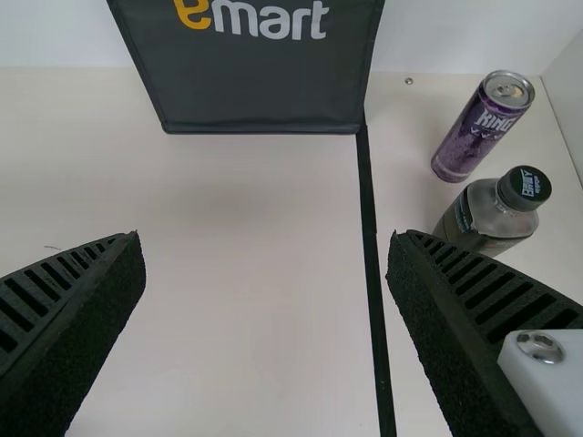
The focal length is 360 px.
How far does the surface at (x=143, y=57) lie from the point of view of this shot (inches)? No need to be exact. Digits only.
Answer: 16
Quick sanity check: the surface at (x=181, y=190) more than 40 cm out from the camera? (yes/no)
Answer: yes
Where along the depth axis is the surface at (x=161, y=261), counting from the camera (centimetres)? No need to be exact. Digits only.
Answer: 45
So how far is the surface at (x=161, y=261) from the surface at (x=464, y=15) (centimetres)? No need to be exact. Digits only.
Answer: 54
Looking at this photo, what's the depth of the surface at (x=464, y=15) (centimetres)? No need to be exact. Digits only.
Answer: 51
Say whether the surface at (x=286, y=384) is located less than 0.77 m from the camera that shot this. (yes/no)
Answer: yes
